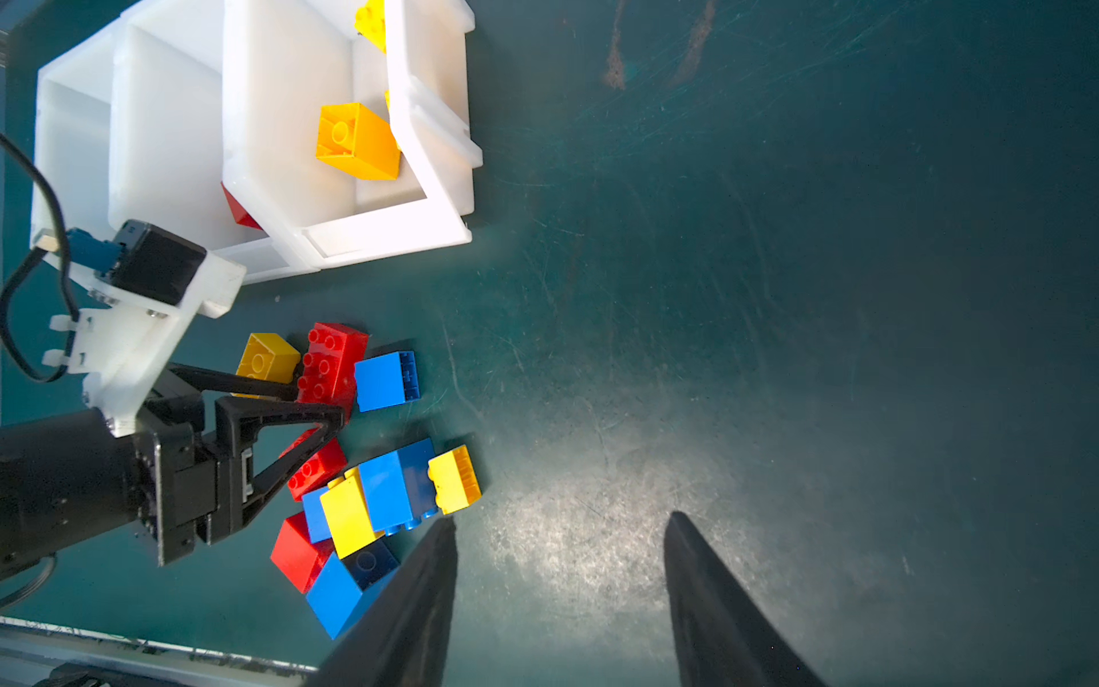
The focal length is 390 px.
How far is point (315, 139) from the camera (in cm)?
26.5
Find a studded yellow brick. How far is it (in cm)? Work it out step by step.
Pixel: (452, 476)
Edge pixels: (435, 486), (474, 473)
Span in pixels = sqrt((474 - 435)**2 + (486 - 473)**2) = 41 px
Actual span ~ 2.4 cm
Distance from the camera = focal length * actual span / span in pixels = 390 * 2.4 / 41 = 22.8 cm
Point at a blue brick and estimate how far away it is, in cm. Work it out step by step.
Pixel: (387, 382)
Edge pixels: (357, 386), (416, 375)
Span in pixels = sqrt((416 - 357)**2 + (386 - 375)**2) = 60 px
Actual span ~ 4.3 cm
Distance from the camera = focal length * actual span / span in pixels = 390 * 4.3 / 60 = 27.9 cm
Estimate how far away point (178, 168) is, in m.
0.289
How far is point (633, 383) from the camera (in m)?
0.216
